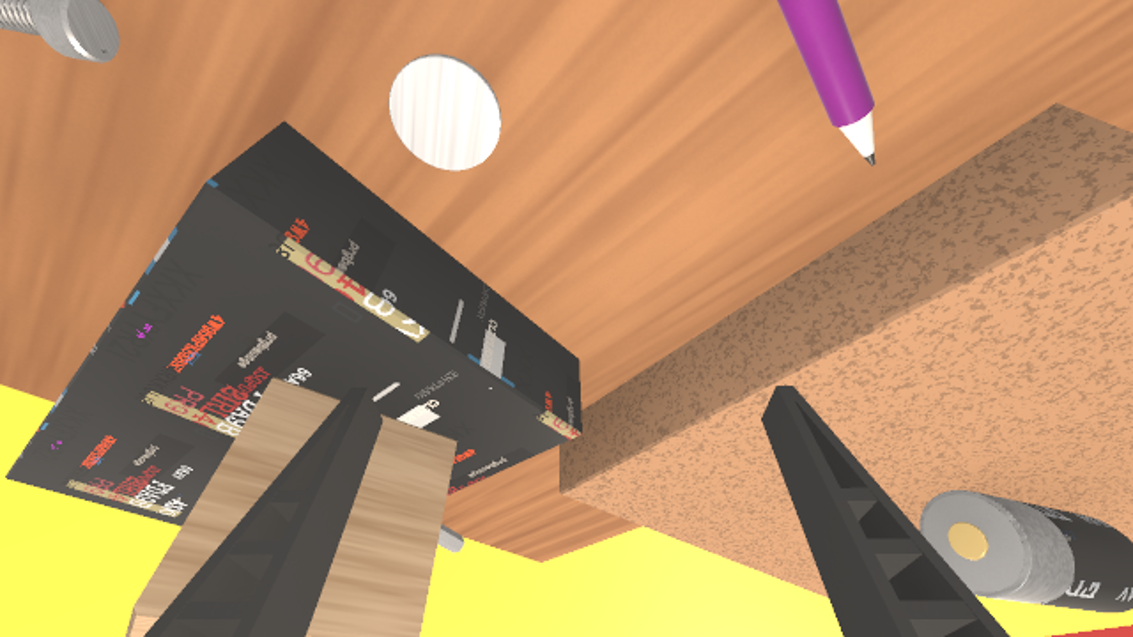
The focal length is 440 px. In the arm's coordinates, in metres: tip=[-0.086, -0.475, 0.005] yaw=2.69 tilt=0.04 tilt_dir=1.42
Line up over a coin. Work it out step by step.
Coin: at (445, 112)
Going straight down, the gripper lands at: (568, 276)
Error right in the image ~ -0.027 m
Error up in the image ~ 0.046 m
Image right, in the arm's axes = (cos(yaw), sin(yaw)) = (cos(2.69), sin(2.69)) = (-0.900, 0.436)
Image up, in the arm's axes = (-sin(yaw), cos(yaw)) = (-0.436, -0.900)
Move = error right * image right + error up * image up = -0.027 * (-0.900, 0.436) + 0.046 * (-0.436, -0.900) = (0.004, -0.053) m
Target = tip + move = (-0.086, -0.475) + (0.004, -0.053) = (-0.082, -0.528) m
Distance to move = sqrt(0.004**2 + (-0.053)**2) = 0.053 m
Lined up before the move (within 0.02 m)? 0.053 >= 0.02, so no
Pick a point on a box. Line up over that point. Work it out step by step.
Box: at (307, 319)
Going straight down, the gripper lands at: (568, 276)
Error right in the image ~ -0.058 m
Error up in the image ~ 0.013 m, ignoring height (the point only appears below the landing spot because of the viewpoint)
Image right, in the arm's axes = (cos(yaw), sin(yaw)) = (cos(2.69), sin(2.69)) = (-0.900, 0.436)
Image up, in the arm's axes = (-sin(yaw), cos(yaw)) = (-0.436, -0.900)
Move = error right * image right + error up * image up = -0.058 * (-0.900, 0.436) + 0.013 * (-0.436, -0.900) = (0.047, -0.037) m
Target = tip + move = (-0.086, -0.475) + (0.047, -0.037) = (-0.039, -0.512) m
Distance to move = sqrt(0.047**2 + (-0.037)**2) = 0.060 m
Lined up before the move (within 0.02 m)? 0.060 >= 0.02, so no
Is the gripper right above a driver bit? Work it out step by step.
Driver bit: at (450, 540)
Going straight down, the gripper lands at: (568, 276)
Error right in the image ~ -0.069 m
Error up in the image ~ -0.183 m
Image right, in the arm's axes = (cos(yaw), sin(yaw)) = (cos(2.69), sin(2.69)) = (-0.900, 0.436)
Image up, in the arm's axes = (-sin(yaw), cos(yaw)) = (-0.436, -0.900)
Move = error right * image right + error up * image up = -0.069 * (-0.900, 0.436) + (-0.183) * (-0.436, -0.900) = (0.142, 0.135) m
Target = tip + move = (-0.086, -0.475) + (0.142, 0.135) = (0.056, -0.340) m
Distance to move = sqrt(0.142**2 + 0.135**2) = 0.196 m
Lined up (within 0.02 m)? 0.196 >= 0.02, so no
